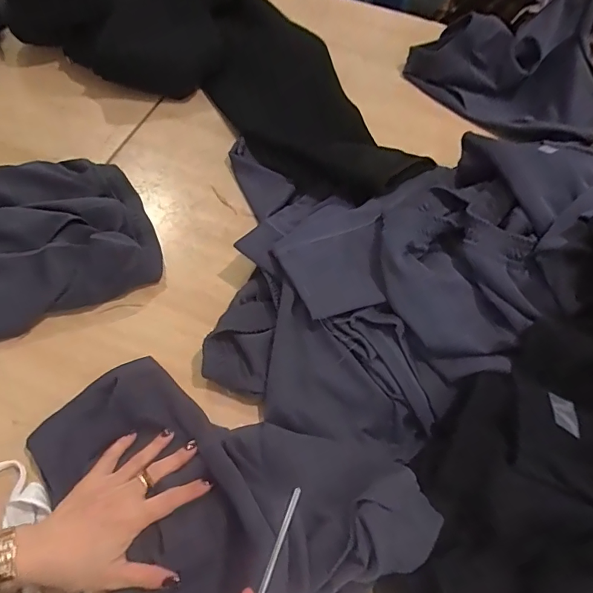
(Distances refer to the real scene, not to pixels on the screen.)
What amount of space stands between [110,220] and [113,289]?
0.093m

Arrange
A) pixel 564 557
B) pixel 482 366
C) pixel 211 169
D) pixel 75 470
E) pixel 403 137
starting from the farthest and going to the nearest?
1. pixel 403 137
2. pixel 211 169
3. pixel 482 366
4. pixel 75 470
5. pixel 564 557

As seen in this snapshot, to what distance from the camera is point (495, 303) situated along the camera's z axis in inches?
19.89

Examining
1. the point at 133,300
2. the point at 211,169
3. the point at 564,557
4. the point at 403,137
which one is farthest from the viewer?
the point at 403,137

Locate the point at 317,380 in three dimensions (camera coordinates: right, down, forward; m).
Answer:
(0.021, 0.091, 0.489)

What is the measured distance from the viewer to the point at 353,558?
38.7 cm

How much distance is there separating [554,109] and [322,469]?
0.739m

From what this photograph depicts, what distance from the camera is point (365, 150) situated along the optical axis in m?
0.637

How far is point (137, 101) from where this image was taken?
2.431ft

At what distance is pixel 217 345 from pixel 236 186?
10.56 inches

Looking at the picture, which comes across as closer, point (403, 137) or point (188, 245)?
point (188, 245)

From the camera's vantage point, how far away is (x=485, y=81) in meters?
0.817

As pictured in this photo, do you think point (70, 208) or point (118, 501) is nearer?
point (118, 501)

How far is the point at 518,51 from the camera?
79.2cm

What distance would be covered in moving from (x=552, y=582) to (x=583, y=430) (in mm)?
132

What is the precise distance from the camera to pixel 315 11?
94.0 centimetres

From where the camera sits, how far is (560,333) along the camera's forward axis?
1.588 ft

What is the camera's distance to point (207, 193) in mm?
664

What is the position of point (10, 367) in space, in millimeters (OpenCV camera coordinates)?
(-325, 81, 486)

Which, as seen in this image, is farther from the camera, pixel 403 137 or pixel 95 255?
pixel 403 137

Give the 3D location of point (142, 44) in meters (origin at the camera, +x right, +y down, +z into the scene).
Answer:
(-0.281, -0.457, 0.804)

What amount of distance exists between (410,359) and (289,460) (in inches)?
6.67

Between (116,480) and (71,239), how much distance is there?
0.291 metres
